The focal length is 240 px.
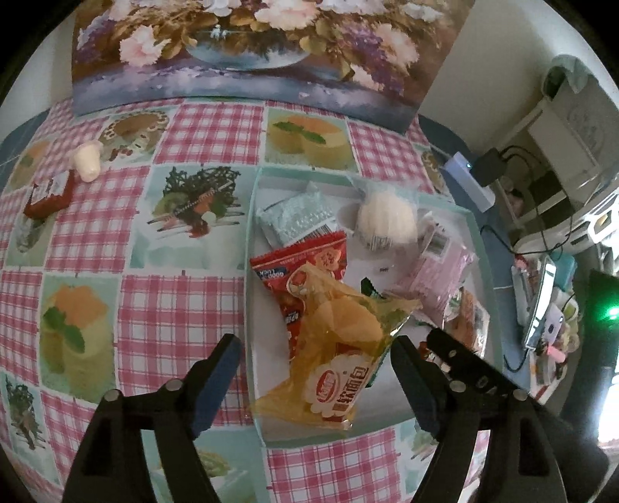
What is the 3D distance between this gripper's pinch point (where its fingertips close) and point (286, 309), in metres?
0.06

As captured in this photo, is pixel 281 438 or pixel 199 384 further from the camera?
pixel 281 438

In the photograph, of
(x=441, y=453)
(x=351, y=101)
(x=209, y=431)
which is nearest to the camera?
(x=441, y=453)

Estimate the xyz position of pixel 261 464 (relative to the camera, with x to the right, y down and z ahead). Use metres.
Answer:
(-0.043, 0.160, 0.146)

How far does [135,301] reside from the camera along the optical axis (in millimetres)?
160

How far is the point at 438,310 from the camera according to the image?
0.18 metres

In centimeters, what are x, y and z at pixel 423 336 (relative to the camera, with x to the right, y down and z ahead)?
(11.6, 6.8, 22.4)

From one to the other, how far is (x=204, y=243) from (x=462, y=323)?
10.99 inches

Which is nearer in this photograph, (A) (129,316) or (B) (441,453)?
(B) (441,453)

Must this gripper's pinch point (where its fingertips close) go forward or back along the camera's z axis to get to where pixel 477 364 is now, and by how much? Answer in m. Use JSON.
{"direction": "back", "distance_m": 0.031}

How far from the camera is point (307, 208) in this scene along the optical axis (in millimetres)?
199

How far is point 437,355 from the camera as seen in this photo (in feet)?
0.49

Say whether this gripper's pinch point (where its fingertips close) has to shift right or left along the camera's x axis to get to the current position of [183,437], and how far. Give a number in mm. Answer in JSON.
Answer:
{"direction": "left", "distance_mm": 35}

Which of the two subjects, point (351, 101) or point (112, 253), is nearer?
point (112, 253)

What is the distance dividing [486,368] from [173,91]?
1.488ft

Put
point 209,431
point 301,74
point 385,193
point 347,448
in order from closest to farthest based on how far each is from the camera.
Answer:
point 209,431 < point 347,448 < point 385,193 < point 301,74

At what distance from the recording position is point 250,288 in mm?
186

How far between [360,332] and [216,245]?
149 millimetres

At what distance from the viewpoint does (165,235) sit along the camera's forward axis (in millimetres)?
185

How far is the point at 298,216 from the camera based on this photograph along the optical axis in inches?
7.65

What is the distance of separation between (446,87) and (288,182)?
455mm

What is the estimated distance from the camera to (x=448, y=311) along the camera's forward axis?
220 millimetres

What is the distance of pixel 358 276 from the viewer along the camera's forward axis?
0.23 metres

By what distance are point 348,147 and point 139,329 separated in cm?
31.8

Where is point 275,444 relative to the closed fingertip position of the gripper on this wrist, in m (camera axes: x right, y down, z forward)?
(-0.027, 0.089, 0.006)

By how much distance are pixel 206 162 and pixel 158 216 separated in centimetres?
7.9

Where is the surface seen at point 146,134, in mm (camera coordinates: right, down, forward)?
(-211, -174, 208)
